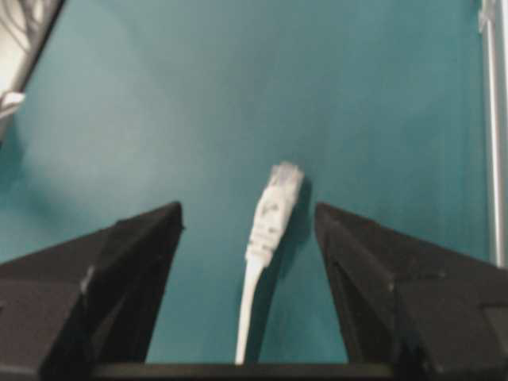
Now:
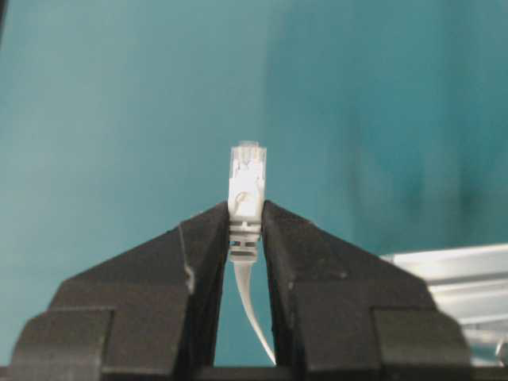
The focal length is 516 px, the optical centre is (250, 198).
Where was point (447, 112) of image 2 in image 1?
out of view
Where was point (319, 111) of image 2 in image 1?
out of view
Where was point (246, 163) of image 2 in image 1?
moved
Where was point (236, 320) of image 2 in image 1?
[321, 16]
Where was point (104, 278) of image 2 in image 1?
on the gripper
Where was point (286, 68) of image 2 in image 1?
out of view
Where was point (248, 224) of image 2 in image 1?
moved
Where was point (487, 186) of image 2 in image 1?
out of view
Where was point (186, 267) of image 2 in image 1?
on the gripper
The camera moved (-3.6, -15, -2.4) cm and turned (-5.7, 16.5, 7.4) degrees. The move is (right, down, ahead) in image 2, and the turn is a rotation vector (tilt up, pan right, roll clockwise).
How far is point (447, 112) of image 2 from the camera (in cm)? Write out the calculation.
Match in image 1: out of view, so can't triangulate
Depth by eye ≈ 25.8 cm
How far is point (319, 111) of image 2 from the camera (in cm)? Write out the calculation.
Match in image 1: out of view, so can't triangulate
Depth by eye ≈ 25.1 cm
